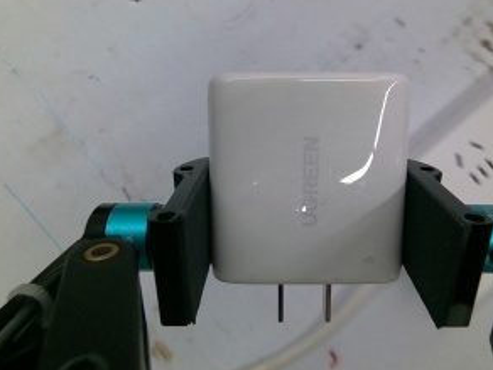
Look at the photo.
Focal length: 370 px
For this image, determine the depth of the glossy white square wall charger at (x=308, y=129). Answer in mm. Approximately 91 mm.
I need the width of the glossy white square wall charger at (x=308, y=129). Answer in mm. Approximately 49 mm.
